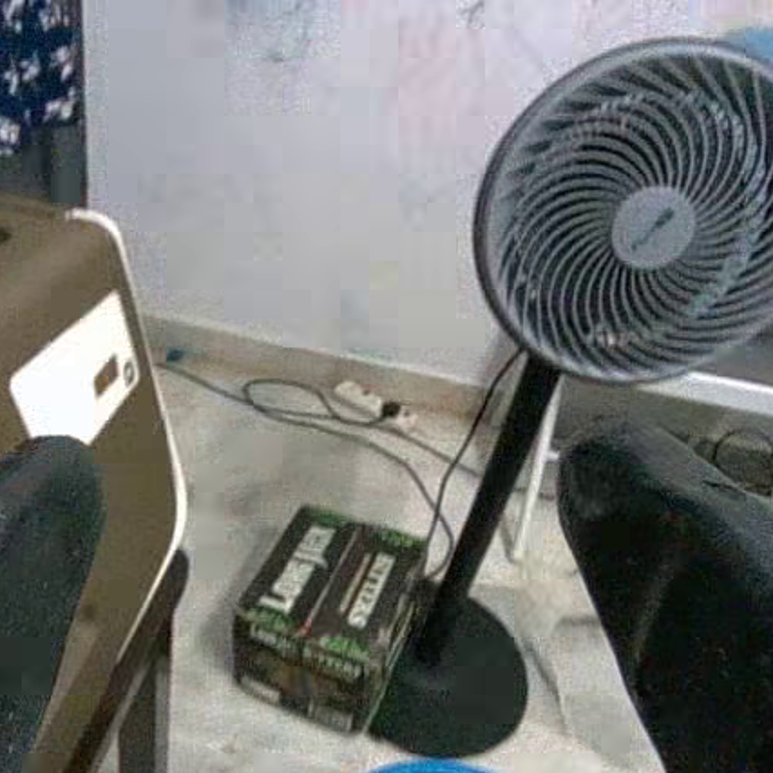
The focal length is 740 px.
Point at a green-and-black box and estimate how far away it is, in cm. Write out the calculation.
Location: (324, 614)
Edges: (287, 706), (362, 523)
Size in pixels = √((362 − 287)² + (706 − 523)²) = 198 px
True size ≈ 25.5 cm
Depth = focal length × true size ÷ size in pixels = 740 × 25.5 ÷ 198 = 95.3 cm
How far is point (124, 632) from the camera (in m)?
0.38
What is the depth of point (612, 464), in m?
0.09
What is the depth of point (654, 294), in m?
0.59
